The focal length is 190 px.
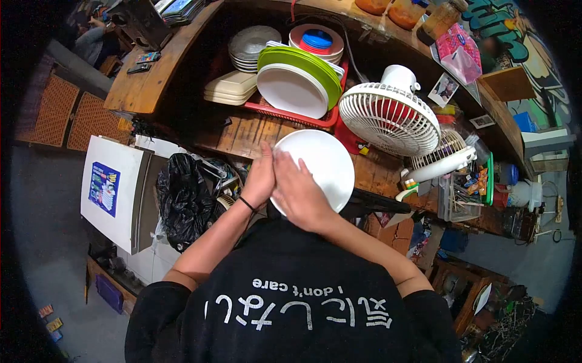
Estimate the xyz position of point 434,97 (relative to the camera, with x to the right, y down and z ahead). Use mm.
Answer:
(364, -236, 344)

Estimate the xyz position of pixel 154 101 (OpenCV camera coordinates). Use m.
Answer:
(-0.239, -0.146, 0.221)

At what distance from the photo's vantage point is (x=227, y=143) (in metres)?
0.535

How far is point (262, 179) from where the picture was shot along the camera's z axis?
340mm

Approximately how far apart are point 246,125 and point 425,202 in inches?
28.06

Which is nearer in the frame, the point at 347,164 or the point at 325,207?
the point at 325,207

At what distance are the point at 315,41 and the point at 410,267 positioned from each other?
0.581m

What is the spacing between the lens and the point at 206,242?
0.323 metres

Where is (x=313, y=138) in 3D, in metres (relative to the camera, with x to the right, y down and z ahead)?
(0.041, -0.110, 0.414)

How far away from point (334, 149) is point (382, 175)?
10.58 inches

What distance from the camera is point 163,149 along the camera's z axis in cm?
150.0

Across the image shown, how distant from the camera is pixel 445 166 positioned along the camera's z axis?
0.373 meters

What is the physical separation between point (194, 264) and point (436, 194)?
84.3cm

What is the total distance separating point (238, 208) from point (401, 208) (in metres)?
0.550

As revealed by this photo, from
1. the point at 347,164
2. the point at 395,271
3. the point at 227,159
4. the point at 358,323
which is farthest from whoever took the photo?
the point at 227,159

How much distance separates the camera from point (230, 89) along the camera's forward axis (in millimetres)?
394

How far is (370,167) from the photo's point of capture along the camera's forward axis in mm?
577

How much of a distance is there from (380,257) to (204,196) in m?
0.614

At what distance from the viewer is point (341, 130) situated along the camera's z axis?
53.6cm

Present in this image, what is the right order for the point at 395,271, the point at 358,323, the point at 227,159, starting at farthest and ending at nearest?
the point at 227,159
the point at 395,271
the point at 358,323

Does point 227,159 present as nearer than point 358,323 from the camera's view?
No

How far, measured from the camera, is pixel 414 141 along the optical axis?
0.905 feet
